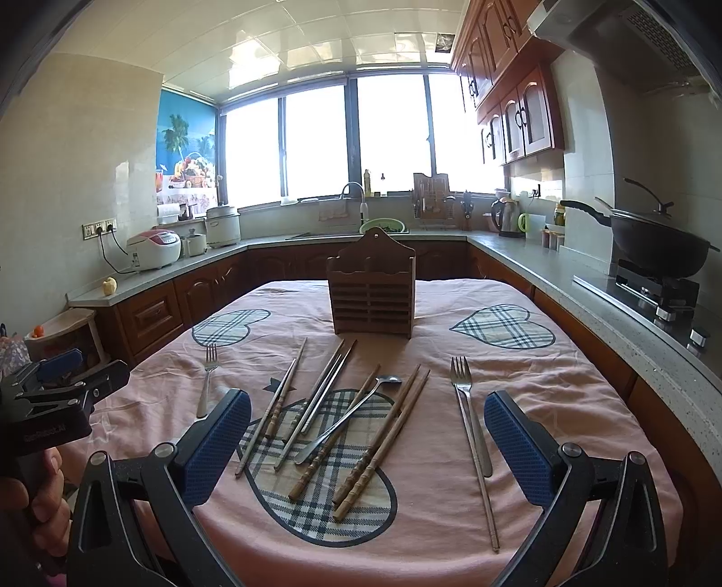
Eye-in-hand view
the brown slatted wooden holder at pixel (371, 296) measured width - 5.6in
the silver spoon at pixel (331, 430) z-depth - 10.2in
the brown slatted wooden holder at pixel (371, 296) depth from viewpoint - 17.5in
